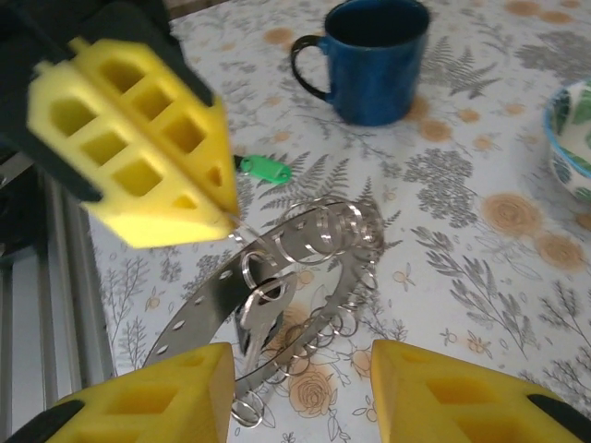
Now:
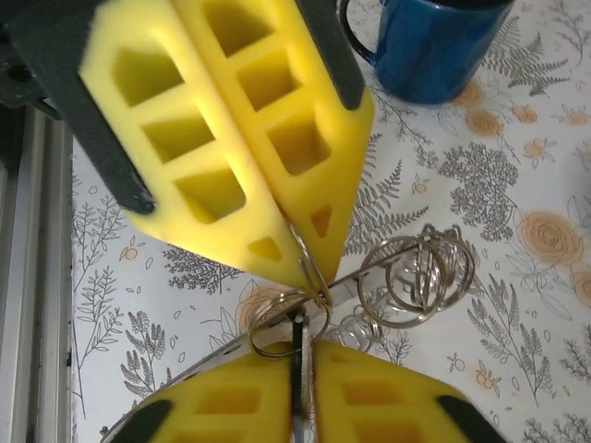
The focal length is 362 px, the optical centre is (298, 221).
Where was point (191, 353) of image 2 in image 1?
hidden
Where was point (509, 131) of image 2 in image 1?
[457, 132]
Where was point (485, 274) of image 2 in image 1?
[459, 257]
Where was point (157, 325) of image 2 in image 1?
hidden
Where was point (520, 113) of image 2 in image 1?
[464, 116]
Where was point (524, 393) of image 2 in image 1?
[512, 350]
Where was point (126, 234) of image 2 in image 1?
[147, 287]
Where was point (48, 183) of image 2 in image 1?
[74, 258]
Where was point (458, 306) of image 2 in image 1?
[441, 289]
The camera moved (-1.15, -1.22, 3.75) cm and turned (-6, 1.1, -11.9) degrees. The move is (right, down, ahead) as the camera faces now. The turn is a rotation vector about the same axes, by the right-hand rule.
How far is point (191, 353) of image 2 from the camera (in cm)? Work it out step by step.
Match in image 1: hidden, so can't triangulate
Depth ≈ 20.3 cm
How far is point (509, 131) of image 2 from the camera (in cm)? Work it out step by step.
Match in image 1: (457, 132)
Lens distortion: small
Corrected for the turn = (457, 132) rotated by (6, -1.1, 11.9) degrees = (472, 127)
Disparity in x = 472 - 509 = -37 px
Pixels from centre = 472 - 298 = 174 px
Depth = (focal length · move right - pixels from centre · move ahead) / disparity = (362 · (-1.15) - 174 · 3.75) / (-37) = (-416.3 - 652.5) / (-37) = -1068.8 / (-37) = 28.9 cm
